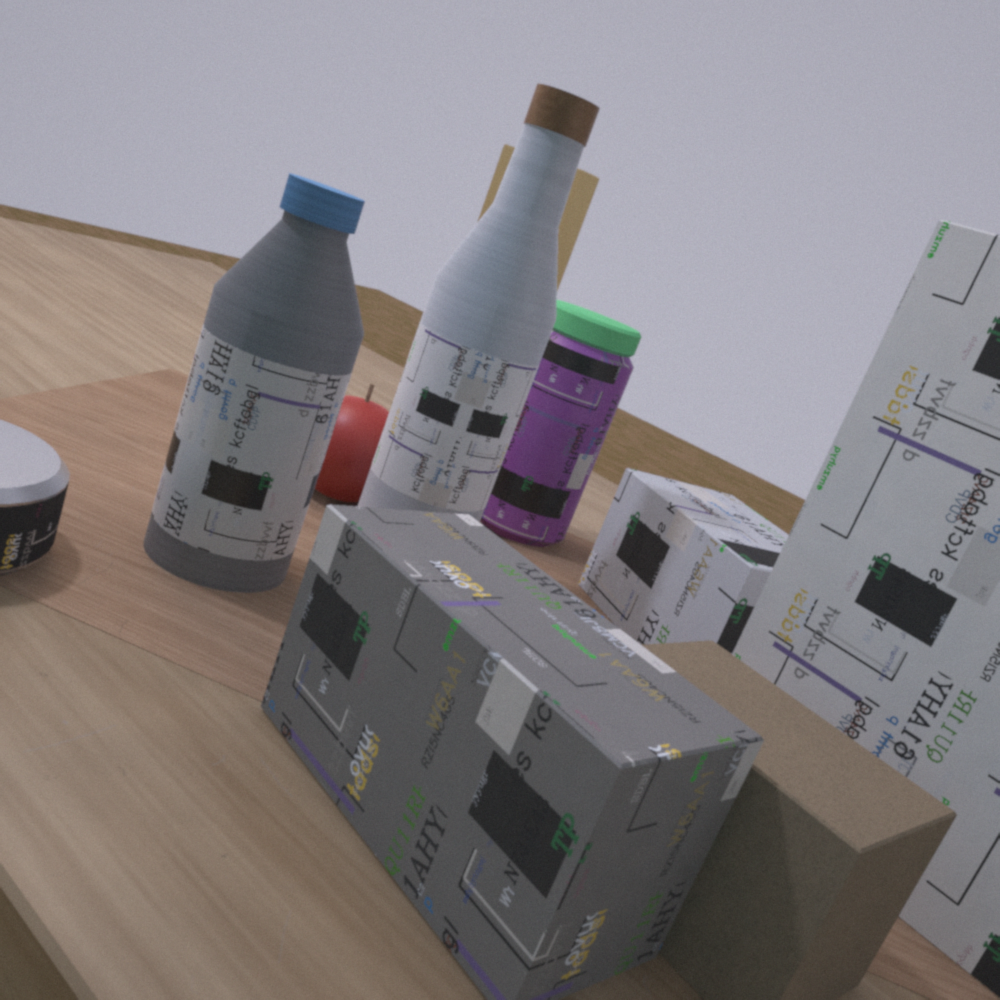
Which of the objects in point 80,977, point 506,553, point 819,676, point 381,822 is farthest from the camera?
point 819,676

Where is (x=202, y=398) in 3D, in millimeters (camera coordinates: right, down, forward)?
(-114, -39, 376)

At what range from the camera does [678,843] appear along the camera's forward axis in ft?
0.833

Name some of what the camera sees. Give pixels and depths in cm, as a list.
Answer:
- jar (561, 426): 55.9 cm
- bottle (261, 399): 37.0 cm

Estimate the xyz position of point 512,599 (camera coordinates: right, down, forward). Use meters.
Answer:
(0.004, 0.029, 0.286)

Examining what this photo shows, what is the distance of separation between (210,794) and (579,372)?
337 millimetres

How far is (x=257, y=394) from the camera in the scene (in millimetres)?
369

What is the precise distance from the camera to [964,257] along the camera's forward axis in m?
0.343

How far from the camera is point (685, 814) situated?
249 millimetres

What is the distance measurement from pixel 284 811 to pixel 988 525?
24.6cm

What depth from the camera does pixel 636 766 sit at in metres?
0.221

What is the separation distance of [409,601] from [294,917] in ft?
0.280

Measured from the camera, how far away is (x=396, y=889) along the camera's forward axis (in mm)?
269

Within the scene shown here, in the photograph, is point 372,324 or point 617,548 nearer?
point 617,548

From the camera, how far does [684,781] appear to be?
0.240 metres

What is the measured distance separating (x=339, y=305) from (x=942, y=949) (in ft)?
1.028

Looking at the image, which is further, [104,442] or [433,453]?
[104,442]

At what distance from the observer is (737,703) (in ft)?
0.983
